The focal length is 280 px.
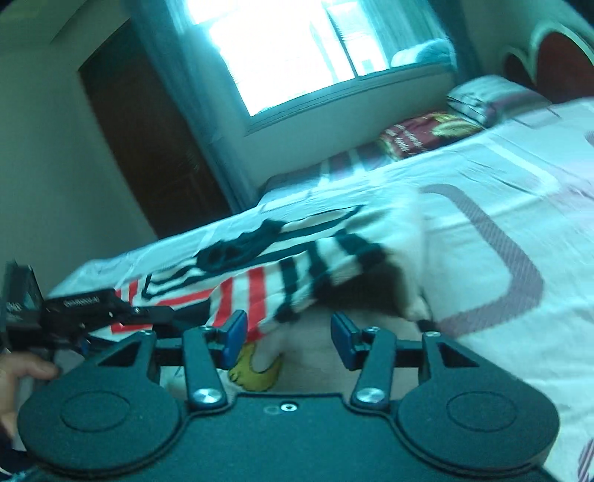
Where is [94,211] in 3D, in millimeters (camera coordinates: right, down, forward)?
(-1576, -335, 1795)

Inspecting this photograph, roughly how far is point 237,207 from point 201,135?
23.50 inches

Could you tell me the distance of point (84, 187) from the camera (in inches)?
67.97

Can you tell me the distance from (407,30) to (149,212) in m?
3.347

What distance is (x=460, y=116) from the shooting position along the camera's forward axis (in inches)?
48.12

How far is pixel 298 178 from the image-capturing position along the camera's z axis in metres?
1.689

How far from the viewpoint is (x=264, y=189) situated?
1.945 metres

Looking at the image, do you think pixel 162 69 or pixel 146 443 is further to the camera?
pixel 162 69

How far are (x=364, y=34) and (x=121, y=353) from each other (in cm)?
342.1

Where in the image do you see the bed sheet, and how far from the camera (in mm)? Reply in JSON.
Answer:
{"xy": [483, 223], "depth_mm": 238}

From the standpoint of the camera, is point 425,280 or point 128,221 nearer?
point 425,280

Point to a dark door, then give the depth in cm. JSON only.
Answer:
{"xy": [149, 141], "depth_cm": 188.4}

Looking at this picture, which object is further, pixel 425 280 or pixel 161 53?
pixel 161 53

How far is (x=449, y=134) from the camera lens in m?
1.007

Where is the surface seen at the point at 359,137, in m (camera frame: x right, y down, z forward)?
(0.460, -0.783, 1.717)

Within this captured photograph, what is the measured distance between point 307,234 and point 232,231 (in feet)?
0.604

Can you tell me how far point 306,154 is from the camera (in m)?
1.826

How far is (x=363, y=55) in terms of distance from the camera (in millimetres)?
2404

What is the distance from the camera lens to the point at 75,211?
64.12 inches

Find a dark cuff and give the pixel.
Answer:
(356,286)
